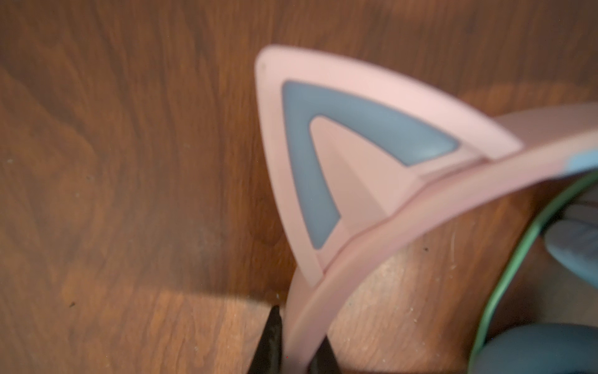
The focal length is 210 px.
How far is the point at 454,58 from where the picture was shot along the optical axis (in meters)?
0.07

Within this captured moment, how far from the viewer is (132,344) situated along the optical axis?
105mm

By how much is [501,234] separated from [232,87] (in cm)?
12.7

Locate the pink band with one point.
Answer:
(372, 246)

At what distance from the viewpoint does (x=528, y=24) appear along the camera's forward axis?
69mm

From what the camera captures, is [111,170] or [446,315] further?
[446,315]

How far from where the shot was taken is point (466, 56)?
0.234ft

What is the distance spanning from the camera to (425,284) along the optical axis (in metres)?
0.10

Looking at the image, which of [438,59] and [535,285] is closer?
[438,59]

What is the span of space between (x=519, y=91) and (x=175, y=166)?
128 mm

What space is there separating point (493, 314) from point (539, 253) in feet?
0.12

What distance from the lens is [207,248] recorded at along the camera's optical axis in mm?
90

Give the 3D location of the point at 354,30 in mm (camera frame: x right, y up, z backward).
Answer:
(19, 49, -67)

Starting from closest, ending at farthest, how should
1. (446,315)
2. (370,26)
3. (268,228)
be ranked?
(370,26) < (268,228) < (446,315)

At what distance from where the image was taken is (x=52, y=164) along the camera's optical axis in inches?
3.01

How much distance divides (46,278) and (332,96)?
136mm

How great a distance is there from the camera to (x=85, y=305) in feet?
0.32

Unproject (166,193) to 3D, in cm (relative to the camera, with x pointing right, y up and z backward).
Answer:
(-5.0, 0.0, -8.2)
